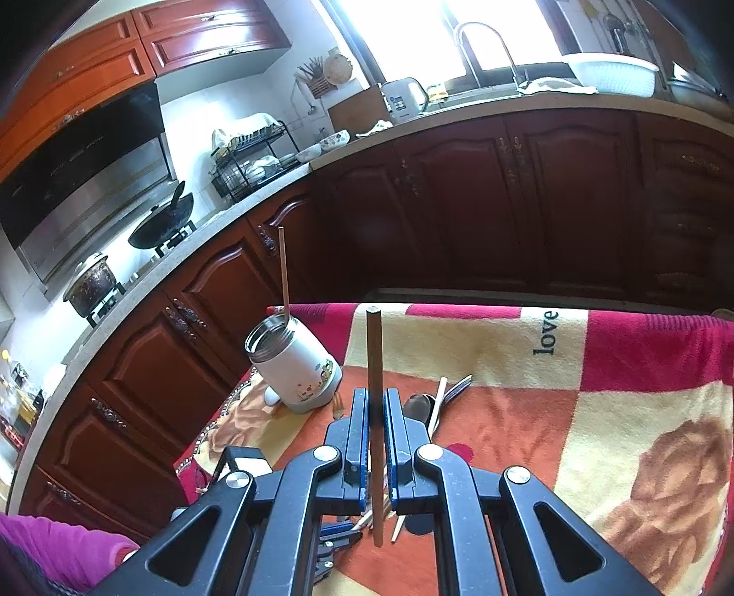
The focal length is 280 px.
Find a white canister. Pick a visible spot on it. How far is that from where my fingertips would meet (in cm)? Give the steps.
Where the fingertips would meet: pixel (371, 402), depth ≈ 12.9 cm
White canister: pixel (291, 361), depth ≈ 36.1 cm
Ahead = object depth - fingertip depth = 36.1 - 12.9 = 23.2 cm
Right of the fingertips ≈ -10.3 cm
Down from the fingertips ≈ 1.1 cm
Total distance = √(ahead² + right² + down²) = √(23.2² + (-10.3)² + 1.1²) = 25.4 cm
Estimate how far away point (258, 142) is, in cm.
121.1
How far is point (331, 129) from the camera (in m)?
1.42
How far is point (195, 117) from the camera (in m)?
1.04
